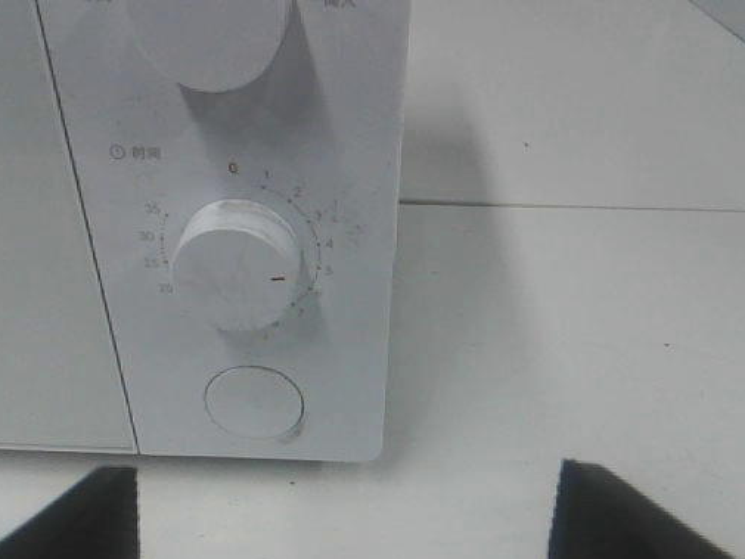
Query: If the photo were rotated a quarter turn counterclockwise, would the microwave at <136, 195> end up nearer the bottom or top?
Result: bottom
Query: Would the microwave at <136, 195> sit on the left once the photo is rotated through 180 degrees?
Result: no
Query: If I poke the round button at <251, 401> on its right side, will it slide toward the centre of the photo?
Result: no
Query: Someone facing the camera is told to glance toward the round button at <251, 401>. With 12 o'clock straight ahead, should they glance nearer 9 o'clock or 3 o'clock?
Result: 3 o'clock
